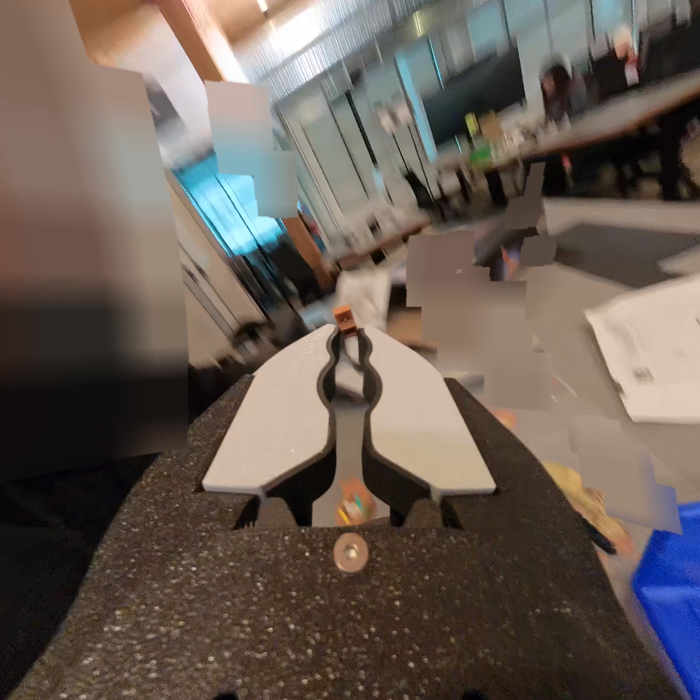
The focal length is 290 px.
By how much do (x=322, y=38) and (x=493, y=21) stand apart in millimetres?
3188

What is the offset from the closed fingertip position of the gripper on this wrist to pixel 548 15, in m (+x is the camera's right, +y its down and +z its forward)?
(3.293, -5.550, 4.737)

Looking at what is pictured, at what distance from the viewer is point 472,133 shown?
13.868 ft

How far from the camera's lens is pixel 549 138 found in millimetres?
2386

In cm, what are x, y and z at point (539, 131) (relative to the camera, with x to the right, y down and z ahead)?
(165.5, -190.9, 256.6)

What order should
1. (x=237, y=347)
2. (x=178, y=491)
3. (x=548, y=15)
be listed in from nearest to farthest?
(x=178, y=491) < (x=237, y=347) < (x=548, y=15)

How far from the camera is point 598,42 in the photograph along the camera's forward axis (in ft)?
11.90

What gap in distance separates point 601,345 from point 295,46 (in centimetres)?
507.6

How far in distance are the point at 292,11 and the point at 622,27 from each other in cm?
450.7

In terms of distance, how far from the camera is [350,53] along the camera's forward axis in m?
4.23

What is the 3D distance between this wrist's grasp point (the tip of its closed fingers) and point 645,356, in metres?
0.29

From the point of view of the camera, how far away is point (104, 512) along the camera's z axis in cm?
28.6

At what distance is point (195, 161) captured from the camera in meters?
3.97

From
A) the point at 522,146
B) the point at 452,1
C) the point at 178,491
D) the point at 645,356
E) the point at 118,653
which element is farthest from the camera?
the point at 452,1

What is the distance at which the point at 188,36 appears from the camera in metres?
2.30

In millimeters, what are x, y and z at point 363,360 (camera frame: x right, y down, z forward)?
(5, 4, 117)

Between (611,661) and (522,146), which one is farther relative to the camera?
(522,146)

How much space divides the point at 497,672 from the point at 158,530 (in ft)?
0.19

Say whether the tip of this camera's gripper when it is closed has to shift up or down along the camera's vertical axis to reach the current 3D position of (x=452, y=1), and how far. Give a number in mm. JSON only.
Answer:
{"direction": "up", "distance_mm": 5206}

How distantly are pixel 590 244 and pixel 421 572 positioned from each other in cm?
61.2

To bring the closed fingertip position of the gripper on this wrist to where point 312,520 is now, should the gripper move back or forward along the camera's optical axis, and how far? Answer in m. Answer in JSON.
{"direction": "forward", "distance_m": 0.149}

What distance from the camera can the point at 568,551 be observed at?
5.4 cm

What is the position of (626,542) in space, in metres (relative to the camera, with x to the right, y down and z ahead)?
(0.167, 0.116, 0.177)

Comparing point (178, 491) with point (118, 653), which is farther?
point (178, 491)

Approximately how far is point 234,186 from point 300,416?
511.1 centimetres

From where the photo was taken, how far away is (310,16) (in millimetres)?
3454

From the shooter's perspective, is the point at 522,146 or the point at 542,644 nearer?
the point at 542,644
